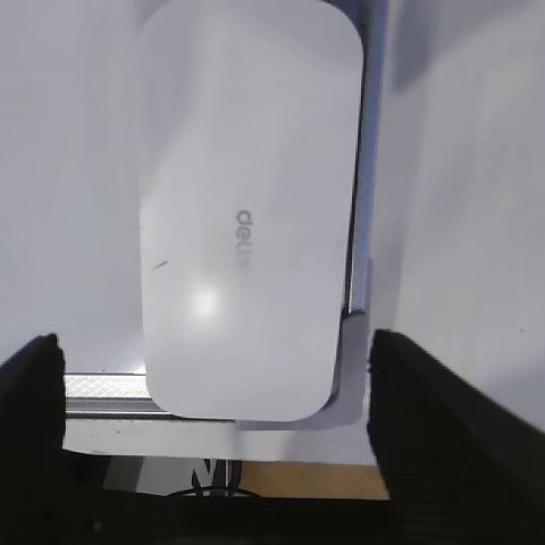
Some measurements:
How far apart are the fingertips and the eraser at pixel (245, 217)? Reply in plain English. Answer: Distance is 5.2 cm.
